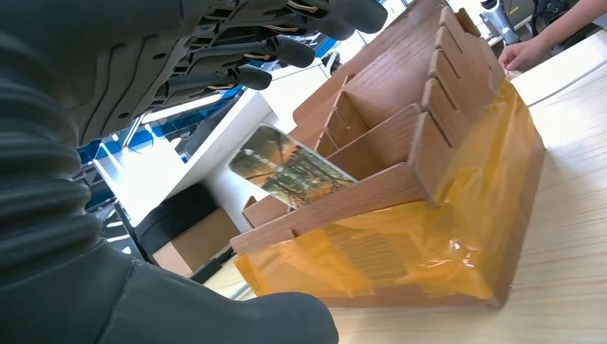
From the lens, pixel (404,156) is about 5.7 inches away.
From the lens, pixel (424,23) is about 7.9 inches away.
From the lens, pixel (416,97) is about 8.7 inches away.
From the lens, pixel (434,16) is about 7.7 inches away.
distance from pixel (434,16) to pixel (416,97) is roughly 2.1 inches
